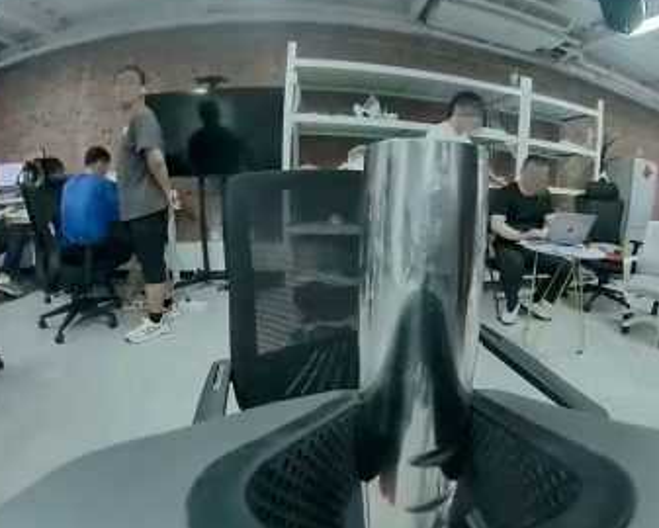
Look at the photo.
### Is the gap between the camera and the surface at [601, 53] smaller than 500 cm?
Yes

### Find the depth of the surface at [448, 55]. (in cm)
254

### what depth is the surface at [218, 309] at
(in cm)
239

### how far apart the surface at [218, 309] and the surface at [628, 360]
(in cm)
297

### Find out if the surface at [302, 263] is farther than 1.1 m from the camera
No

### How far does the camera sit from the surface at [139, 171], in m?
1.85

